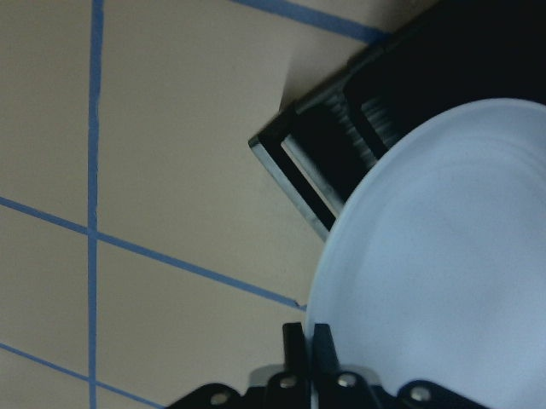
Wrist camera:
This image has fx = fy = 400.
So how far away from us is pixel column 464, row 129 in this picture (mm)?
175 mm
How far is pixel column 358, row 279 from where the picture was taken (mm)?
187 mm
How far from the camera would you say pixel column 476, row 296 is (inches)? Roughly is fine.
8 in
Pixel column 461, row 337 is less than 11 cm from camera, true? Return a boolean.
false
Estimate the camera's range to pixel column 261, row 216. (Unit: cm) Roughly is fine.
34 cm
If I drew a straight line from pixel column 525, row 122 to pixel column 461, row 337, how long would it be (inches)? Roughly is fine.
4 in
